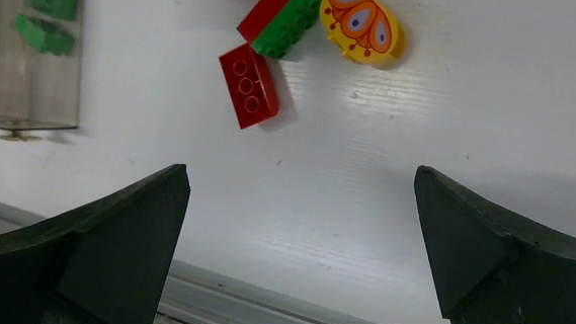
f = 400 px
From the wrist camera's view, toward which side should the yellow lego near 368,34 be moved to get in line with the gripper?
left
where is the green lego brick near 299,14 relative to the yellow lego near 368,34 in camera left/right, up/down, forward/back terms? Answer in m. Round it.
left by 0.05, then up by 0.02, then forward by 0.02
